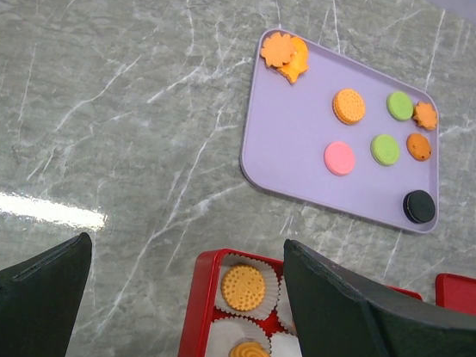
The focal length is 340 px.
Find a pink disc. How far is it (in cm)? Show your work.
Pixel: (339, 156)
Edges: (327, 146), (351, 171)
Size in the image = sqrt((351 - 327)**2 + (171 - 146)**2) = 35 px
True size ~ 4.5 cm
Depth = focal length * true size / size in the image = 340 * 4.5 / 35 = 43.7 cm
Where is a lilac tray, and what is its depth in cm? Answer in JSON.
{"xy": [291, 126], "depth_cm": 42.8}
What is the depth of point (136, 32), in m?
0.385
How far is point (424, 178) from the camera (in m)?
0.486
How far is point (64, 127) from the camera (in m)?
0.340
